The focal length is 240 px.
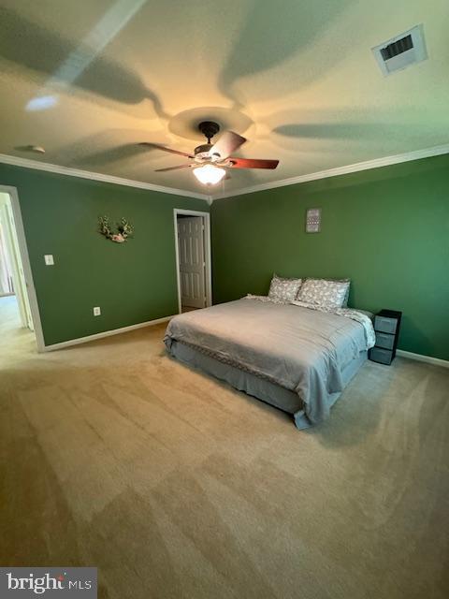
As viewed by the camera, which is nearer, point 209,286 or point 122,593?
point 122,593

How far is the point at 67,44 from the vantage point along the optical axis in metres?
1.24

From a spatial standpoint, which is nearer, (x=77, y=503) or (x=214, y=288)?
(x=77, y=503)

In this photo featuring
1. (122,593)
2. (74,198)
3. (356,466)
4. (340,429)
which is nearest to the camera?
(122,593)

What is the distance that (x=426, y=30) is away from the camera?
1.18 meters

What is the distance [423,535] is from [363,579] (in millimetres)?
419

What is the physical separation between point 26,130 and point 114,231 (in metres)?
1.66

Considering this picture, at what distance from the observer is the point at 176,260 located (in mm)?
4598

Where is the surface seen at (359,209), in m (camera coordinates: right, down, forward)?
(1.78, -1.19, 3.19)

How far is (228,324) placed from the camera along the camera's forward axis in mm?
2600

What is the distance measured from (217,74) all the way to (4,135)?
6.85 ft

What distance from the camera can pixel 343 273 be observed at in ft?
11.3

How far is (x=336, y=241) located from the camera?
3445 mm

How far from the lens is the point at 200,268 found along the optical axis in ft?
17.1

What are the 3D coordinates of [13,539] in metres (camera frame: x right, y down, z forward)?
(-1.04, 1.18, 1.19)

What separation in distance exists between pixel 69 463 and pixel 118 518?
577 mm

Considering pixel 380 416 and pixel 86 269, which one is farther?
pixel 86 269

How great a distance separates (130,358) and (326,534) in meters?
2.56

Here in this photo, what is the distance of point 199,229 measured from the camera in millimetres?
5059

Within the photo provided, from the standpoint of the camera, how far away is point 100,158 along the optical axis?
2807 mm

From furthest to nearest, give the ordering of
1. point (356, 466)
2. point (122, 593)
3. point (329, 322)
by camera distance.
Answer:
point (329, 322)
point (356, 466)
point (122, 593)

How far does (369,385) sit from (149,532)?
7.43 ft

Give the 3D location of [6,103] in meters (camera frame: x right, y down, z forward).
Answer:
(-1.53, -1.38, 1.70)
